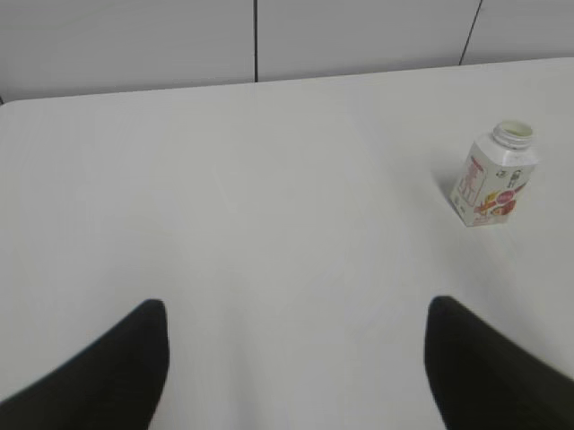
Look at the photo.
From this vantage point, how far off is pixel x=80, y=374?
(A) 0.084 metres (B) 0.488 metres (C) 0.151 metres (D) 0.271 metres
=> A
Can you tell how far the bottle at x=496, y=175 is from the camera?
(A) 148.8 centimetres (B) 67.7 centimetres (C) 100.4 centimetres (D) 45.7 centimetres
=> D
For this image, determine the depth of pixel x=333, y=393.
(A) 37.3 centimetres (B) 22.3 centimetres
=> A
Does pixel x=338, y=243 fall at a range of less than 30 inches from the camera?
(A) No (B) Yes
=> B
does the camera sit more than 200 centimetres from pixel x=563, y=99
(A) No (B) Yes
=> A
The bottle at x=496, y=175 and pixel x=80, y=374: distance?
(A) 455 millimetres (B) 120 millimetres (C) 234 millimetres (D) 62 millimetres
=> A
